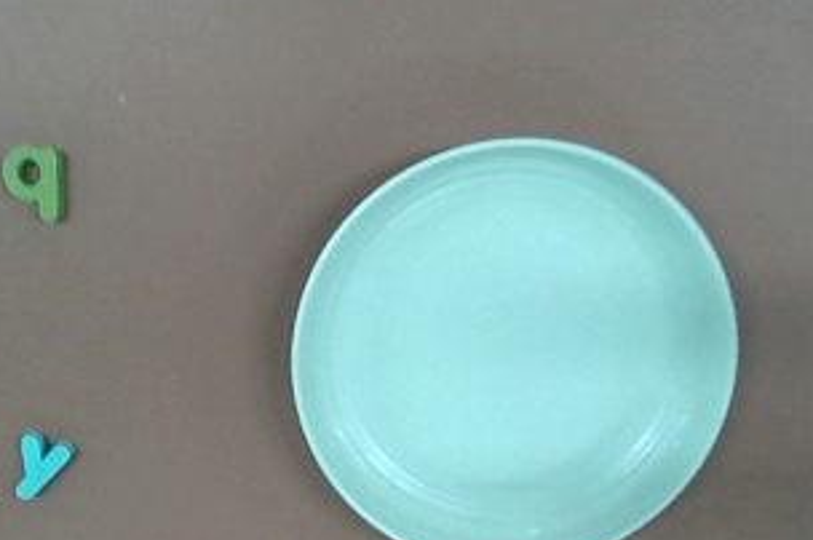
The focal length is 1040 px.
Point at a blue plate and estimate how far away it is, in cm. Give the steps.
Position in the image: (512, 351)
Endpoints: (358, 510), (672, 196)
Apparent span = √((672 - 358)² + (510 - 196)²) = 444 px
Actual span ≈ 19.9 cm
Distance = focal length · actual span / apparent span = 1040 · 19.9 / 444 = 46.6 cm
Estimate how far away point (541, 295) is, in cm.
47.5
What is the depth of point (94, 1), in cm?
44.3
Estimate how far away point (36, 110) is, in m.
0.46
